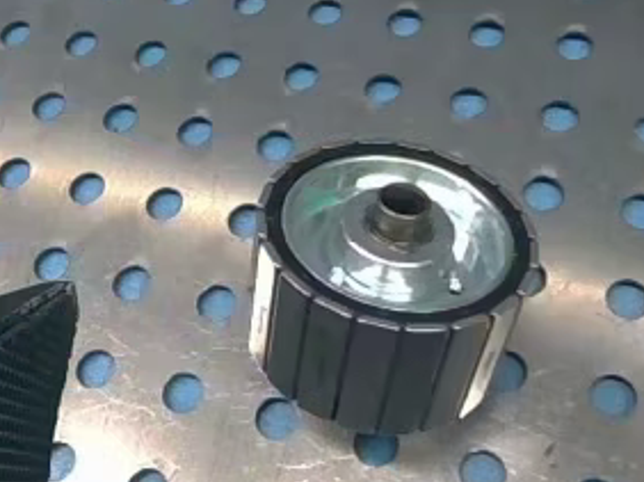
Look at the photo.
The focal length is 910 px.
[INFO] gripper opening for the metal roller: 4.1cm.
